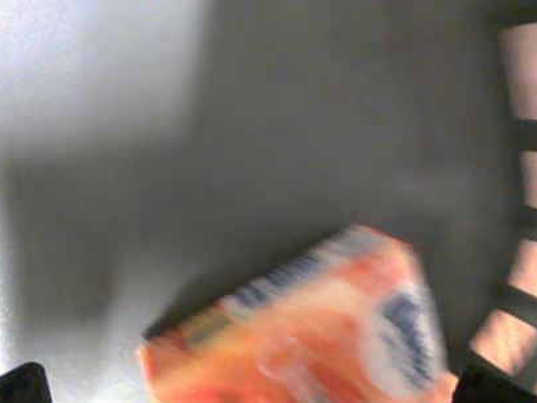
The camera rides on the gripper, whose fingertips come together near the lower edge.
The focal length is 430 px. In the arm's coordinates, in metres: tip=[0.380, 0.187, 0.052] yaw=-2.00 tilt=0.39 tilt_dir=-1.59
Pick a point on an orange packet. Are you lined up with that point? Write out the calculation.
Orange packet: at (290, 370)
Spot straight below the gripper: (233, 371)
Offset right in the picture ~ 0.014 m
Offset up in the picture ~ -0.002 m
Picture right, in the arm's axes = (cos(yaw), sin(yaw)) = (cos(-2.00), sin(-2.00)) = (-0.416, -0.909)
Picture up, in the arm's axes = (-sin(yaw), cos(yaw)) = (0.909, -0.416)
Move = offset right * picture right + offset up * picture up = 0.014 * (-0.416, -0.909) + (-0.002) * (0.909, -0.416) = (-0.008, -0.012) m
Target = tip + move = (0.380, 0.187) + (-0.008, -0.012) = (0.372, 0.175) m
Distance to move = sqrt((-0.008)**2 + (-0.012)**2) = 0.014 m
Lined up (within 0.02 m)? 0.014 < 0.02, so yes
